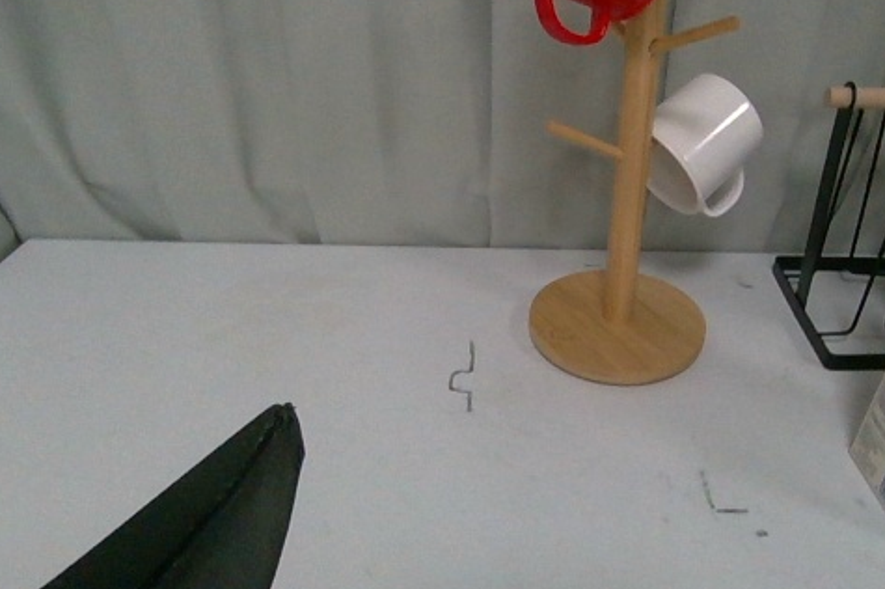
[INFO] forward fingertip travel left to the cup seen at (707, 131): 36.8 cm.
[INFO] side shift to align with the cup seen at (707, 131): 10.8 cm right.
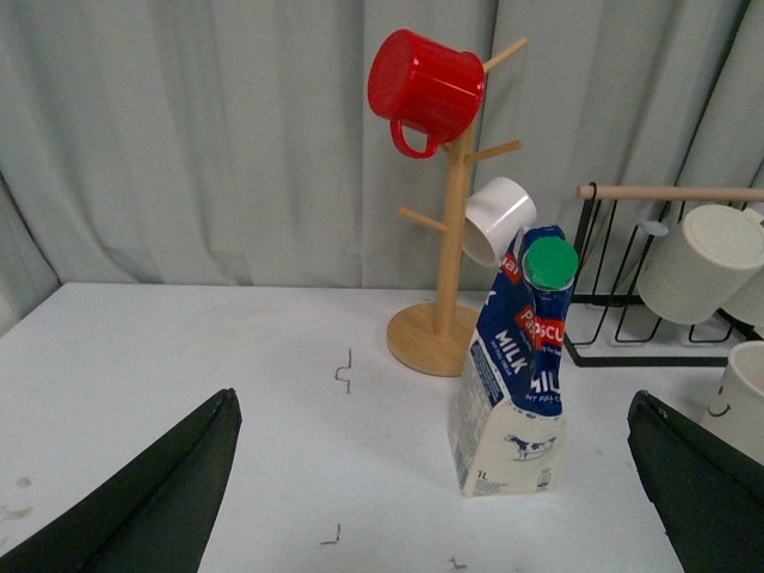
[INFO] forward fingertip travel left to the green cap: 17.5 cm.
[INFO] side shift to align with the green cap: 9.1 cm right.
